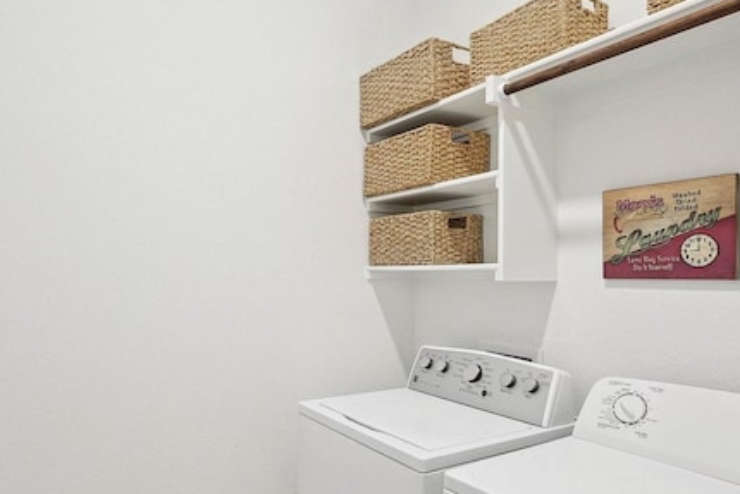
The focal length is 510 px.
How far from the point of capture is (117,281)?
5.01 feet

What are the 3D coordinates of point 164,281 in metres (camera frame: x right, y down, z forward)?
(-0.68, 0.12, 1.61)

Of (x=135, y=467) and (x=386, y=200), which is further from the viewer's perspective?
(x=386, y=200)

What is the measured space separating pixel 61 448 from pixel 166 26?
4.47 ft

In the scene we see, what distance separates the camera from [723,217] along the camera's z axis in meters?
1.29

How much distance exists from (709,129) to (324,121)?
123 centimetres

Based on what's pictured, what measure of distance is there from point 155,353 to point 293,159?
2.81 feet

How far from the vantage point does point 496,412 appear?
1.51 metres

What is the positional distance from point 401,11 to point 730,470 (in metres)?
2.01

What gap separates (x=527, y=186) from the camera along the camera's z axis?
5.21 feet

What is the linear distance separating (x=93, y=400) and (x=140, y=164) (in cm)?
75

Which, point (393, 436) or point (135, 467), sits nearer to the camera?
point (393, 436)

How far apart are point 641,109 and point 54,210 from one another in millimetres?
1690

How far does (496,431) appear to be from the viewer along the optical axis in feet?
4.38

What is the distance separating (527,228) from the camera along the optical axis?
157 centimetres

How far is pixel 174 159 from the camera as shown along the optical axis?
166 centimetres

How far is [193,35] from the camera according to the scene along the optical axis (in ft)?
5.67

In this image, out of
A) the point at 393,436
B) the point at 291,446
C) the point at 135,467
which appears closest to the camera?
the point at 393,436

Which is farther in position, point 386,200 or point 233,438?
point 386,200

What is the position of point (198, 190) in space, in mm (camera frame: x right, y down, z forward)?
(-584, -188, 1700)

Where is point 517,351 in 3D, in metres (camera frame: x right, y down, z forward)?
(0.50, 0.37, 1.75)

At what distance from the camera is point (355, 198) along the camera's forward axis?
2088 millimetres

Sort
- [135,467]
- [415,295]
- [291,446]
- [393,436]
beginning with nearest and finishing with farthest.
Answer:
[393,436]
[135,467]
[291,446]
[415,295]
